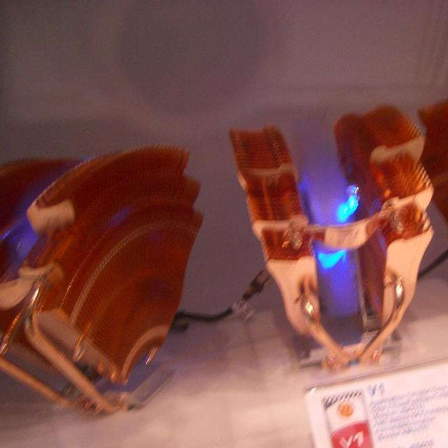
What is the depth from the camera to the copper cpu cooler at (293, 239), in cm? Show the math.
Edges: (336, 124), (377, 361)
Actual size across the view: about 13.9 cm
Size in pixels = sqrt((377 - 336)^2 + (361 - 124)^2) = 241 px
Focal length: about 710 px
Distance from the camera = focal length * actual size / size in pixels = 710 * 13.9 / 241 = 41.0 cm
